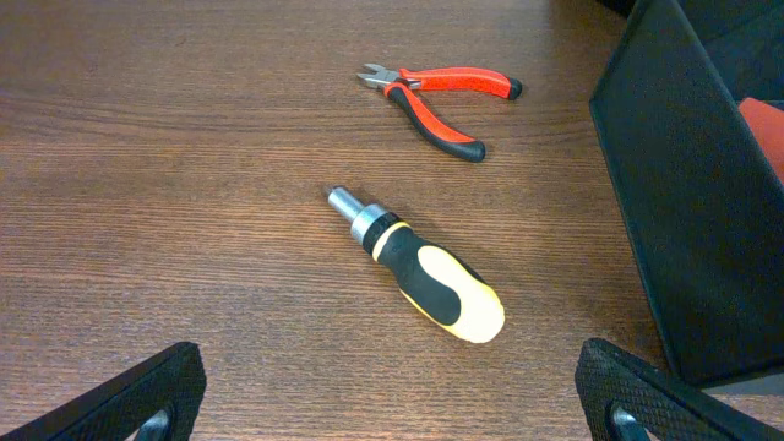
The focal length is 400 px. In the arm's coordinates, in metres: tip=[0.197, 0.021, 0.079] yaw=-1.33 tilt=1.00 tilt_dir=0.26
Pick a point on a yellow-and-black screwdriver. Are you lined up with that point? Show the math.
Yellow-and-black screwdriver: pixel (447, 292)
Spot straight below the gripper: (397, 408)
Offset right in the picture ≈ 0.023 m
Offset up in the picture ≈ 0.043 m
Picture right, in the arm's axes = (cos(yaw), sin(yaw)) = (cos(-1.33), sin(-1.33)) = (0.238, -0.971)
Picture up, in the arm's axes = (-sin(yaw), cos(yaw)) = (0.971, 0.238)
Move = offset right × picture right + offset up × picture up = 0.023 × (0.238, -0.971) + 0.043 × (0.971, 0.238) = (0.047, -0.012) m
Target = tip + move = (0.197, 0.021) + (0.047, -0.012) = (0.244, 0.009) m
Length of the move = √(0.047² + (-0.012)²) = 0.049 m
Lined up (within 0.02 m)? 0.049 ≥ 0.02, so no
